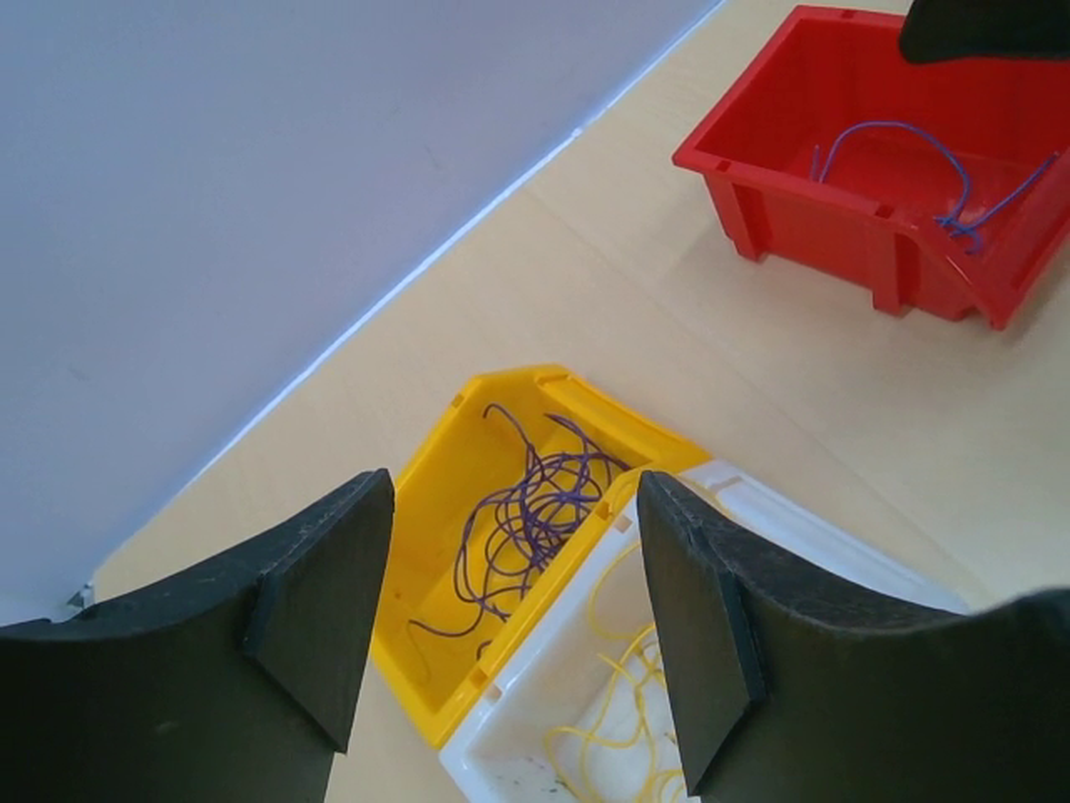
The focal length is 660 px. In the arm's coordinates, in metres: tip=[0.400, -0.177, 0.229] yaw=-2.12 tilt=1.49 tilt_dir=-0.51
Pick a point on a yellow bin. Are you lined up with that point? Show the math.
Yellow bin: pixel (470, 459)
Spot straight below the gripper: (733, 665)
Gap right in the picture ≈ -0.116 m
Gap up in the picture ≈ 0.112 m
Picture right, in the arm's axes = (cos(yaw), sin(yaw)) = (cos(-2.12), sin(-2.12)) = (-0.522, -0.853)
Picture up, in the arm's axes = (-sin(yaw), cos(yaw)) = (0.853, -0.522)
Move = gap right × picture right + gap up × picture up = -0.116 × (-0.522, -0.853) + 0.112 × (0.853, -0.522) = (0.156, 0.040) m
Goal = tip + move = (0.400, -0.177) + (0.156, 0.040) = (0.556, -0.137) m
Distance to move = √(0.156² + 0.040²) = 0.161 m
Lined up (within 0.02 m)? 0.161 ≥ 0.02, so no
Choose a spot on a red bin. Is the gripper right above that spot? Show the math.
Red bin: pixel (830, 74)
Spot straight below the gripper: (733, 665)
Gap right in the picture ≈ 0.123 m
Gap up in the picture ≈ 0.301 m
Picture right, in the arm's axes = (cos(yaw), sin(yaw)) = (cos(-2.12), sin(-2.12)) = (-0.522, -0.853)
Picture up, in the arm's axes = (-sin(yaw), cos(yaw)) = (0.853, -0.522)
Move = gap right × picture right + gap up × picture up = 0.123 × (-0.522, -0.853) + 0.301 × (0.853, -0.522) = (0.193, -0.262) m
Goal = tip + move = (0.400, -0.177) + (0.193, -0.262) = (0.593, -0.439) m
Distance to move = √(0.193² + (-0.262)²) = 0.325 m
Lined up (within 0.02 m)? 0.325 ≥ 0.02, so no
